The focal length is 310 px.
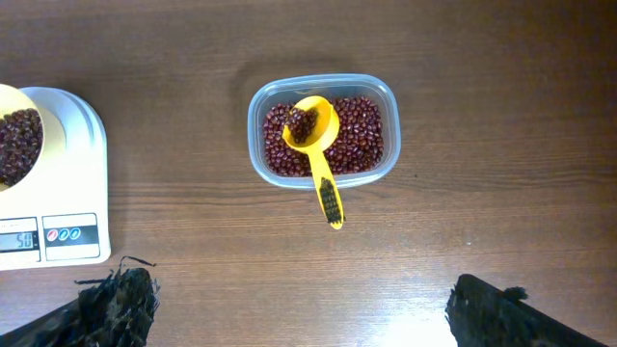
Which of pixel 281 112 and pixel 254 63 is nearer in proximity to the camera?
pixel 281 112

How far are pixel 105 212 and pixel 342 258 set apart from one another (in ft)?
0.981

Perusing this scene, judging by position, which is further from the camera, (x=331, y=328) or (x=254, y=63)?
(x=254, y=63)

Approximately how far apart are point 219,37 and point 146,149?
0.180m

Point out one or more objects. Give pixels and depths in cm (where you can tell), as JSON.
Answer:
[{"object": "clear tub", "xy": [323, 81]}, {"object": "yellow scoop", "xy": [320, 158], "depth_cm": 32.2}]

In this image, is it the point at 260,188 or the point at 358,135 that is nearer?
the point at 358,135

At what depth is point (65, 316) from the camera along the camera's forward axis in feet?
0.209

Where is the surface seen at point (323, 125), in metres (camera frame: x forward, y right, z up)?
(0.343, 0.019, 0.052)

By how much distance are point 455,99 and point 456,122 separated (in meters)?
0.031

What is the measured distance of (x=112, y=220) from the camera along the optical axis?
1.309 feet

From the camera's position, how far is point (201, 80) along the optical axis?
1.370ft

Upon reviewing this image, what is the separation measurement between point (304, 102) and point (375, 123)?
0.086 m

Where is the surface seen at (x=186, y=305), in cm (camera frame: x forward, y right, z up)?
(38.6, -14.8, -16.4)

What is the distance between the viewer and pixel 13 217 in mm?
380

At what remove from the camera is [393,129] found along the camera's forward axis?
0.333 m

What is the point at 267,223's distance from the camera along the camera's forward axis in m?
0.395

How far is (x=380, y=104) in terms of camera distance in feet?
1.157

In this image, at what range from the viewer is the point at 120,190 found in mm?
403
